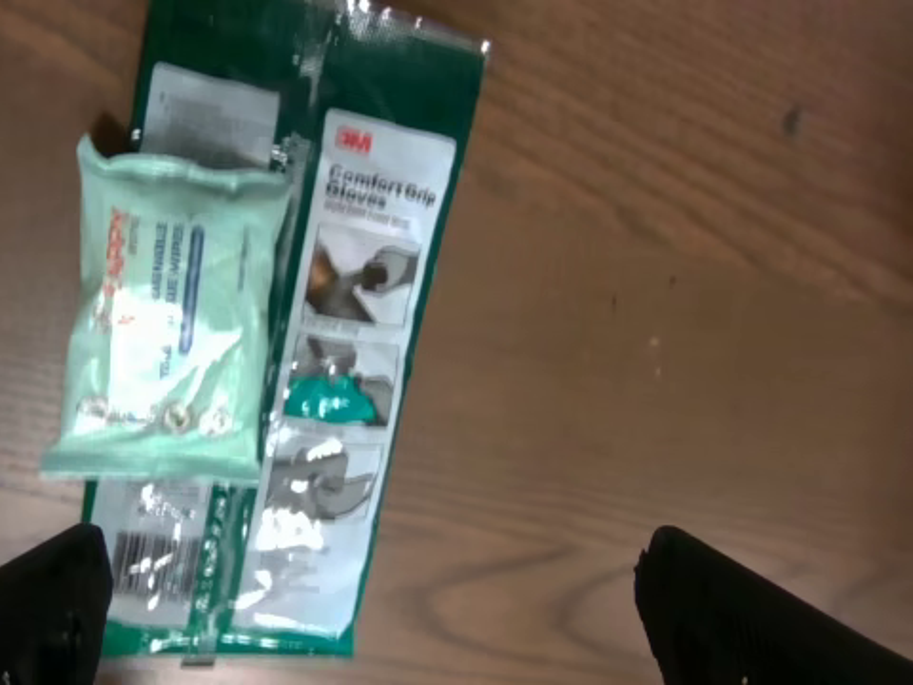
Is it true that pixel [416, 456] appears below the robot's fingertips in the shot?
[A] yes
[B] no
B
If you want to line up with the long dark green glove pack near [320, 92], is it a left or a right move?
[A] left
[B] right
A
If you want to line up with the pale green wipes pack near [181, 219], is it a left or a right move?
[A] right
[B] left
B
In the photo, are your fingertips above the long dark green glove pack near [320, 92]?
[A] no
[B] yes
A
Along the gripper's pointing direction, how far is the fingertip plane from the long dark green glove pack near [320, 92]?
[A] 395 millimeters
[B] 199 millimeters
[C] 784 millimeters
B
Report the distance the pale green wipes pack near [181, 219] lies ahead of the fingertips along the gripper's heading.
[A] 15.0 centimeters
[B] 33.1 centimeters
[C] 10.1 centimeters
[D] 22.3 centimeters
A
